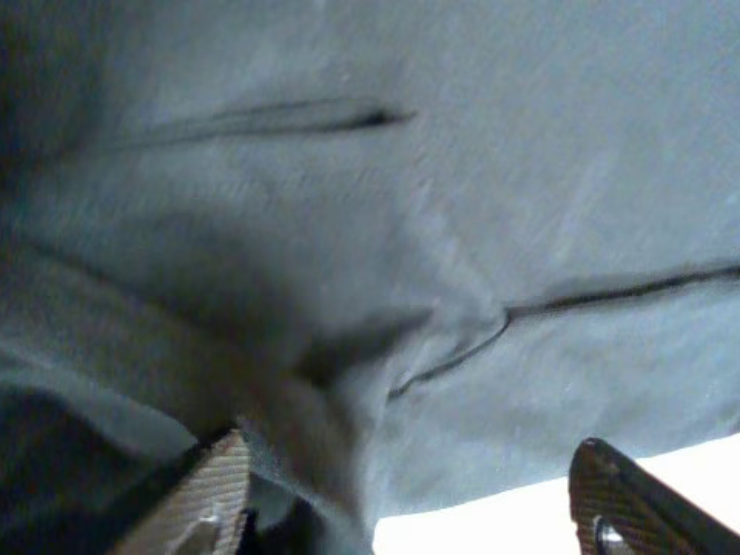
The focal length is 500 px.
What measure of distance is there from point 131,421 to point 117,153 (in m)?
0.073

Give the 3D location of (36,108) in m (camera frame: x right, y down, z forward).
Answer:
(-0.071, -0.036, 0.113)

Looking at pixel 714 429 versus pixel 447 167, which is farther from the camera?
pixel 714 429

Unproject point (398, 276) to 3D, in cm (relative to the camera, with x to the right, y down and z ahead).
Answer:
(1.0, 0.0, 16.5)

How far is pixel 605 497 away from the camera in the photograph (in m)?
0.076

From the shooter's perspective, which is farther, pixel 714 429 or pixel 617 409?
pixel 714 429

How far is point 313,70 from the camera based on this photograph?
5.10 inches

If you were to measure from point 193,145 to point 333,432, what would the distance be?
9.7cm

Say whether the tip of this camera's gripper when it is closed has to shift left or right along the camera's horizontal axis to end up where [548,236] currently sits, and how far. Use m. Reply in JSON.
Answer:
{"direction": "right", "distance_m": 0.059}

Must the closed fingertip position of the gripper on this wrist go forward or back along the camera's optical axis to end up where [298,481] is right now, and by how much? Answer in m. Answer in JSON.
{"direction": "forward", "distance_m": 0.058}

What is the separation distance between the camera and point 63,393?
0.139 m

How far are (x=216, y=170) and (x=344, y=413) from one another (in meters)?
0.088

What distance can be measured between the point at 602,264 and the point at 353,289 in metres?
0.106

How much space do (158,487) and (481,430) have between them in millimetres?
166

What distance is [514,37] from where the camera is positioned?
144 millimetres

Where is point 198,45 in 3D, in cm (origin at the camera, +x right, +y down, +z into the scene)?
(-4.0, -5.4, 11.9)

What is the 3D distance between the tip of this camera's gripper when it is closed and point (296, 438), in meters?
0.070

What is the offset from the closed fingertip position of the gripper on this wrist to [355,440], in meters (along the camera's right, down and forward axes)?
(-0.012, 0.021, 0.077)

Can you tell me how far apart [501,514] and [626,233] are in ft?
0.493

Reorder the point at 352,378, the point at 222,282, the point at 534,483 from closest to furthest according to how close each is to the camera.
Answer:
1. the point at 222,282
2. the point at 352,378
3. the point at 534,483

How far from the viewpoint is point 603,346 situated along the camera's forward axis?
0.717ft

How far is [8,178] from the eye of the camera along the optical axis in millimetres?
117

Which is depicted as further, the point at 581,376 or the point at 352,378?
the point at 581,376

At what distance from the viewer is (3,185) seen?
0.384 ft

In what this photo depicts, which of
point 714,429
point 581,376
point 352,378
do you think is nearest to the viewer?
point 352,378

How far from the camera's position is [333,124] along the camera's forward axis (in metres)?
0.137

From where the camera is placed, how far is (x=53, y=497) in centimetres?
14.7
